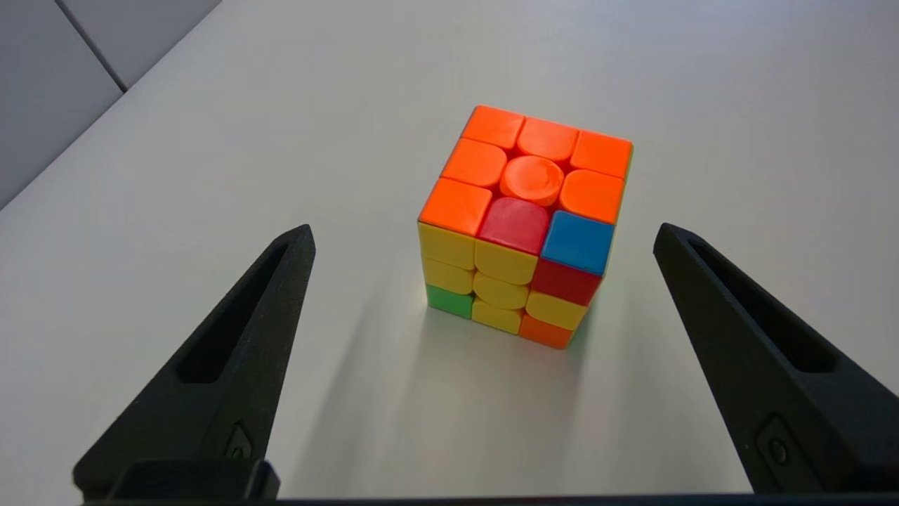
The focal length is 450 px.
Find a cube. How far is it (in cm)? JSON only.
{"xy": [522, 206], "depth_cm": 13.4}
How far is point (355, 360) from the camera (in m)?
0.176
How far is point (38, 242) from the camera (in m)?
0.210
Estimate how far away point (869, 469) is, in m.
0.062
